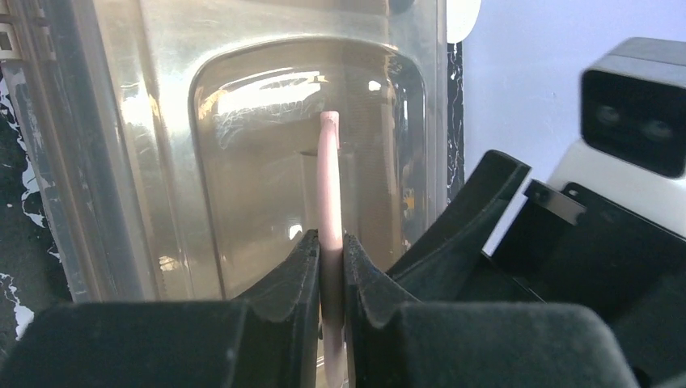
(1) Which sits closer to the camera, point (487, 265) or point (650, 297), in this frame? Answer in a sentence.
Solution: Point (650, 297) is nearer.
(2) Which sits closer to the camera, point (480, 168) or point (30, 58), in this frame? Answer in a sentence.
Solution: Point (480, 168) is nearer.
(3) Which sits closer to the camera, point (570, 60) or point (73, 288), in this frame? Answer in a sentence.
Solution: Point (73, 288) is nearer.
